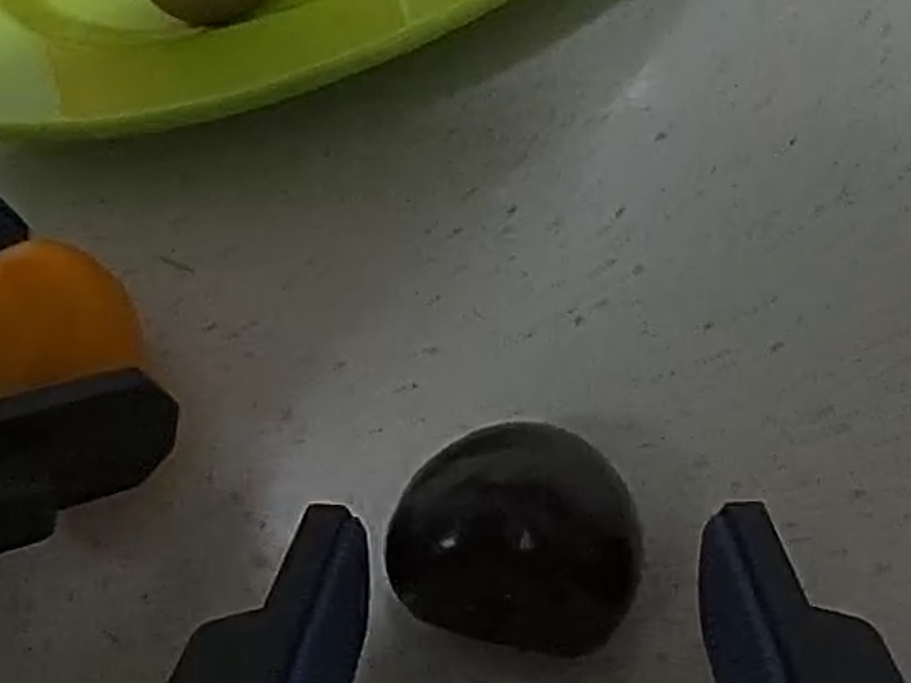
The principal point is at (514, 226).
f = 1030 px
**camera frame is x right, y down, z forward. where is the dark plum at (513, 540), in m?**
-0.002, 0.032, 0.109

